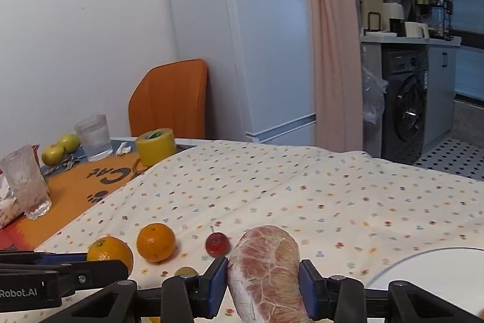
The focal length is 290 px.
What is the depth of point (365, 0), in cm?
121.7
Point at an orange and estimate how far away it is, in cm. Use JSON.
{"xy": [157, 239], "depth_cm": 27.8}
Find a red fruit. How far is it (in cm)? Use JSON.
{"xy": [217, 244], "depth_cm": 28.5}
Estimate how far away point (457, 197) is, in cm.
32.4
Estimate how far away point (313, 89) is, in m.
1.128
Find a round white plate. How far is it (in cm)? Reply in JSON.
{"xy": [472, 278], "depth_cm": 18.5}
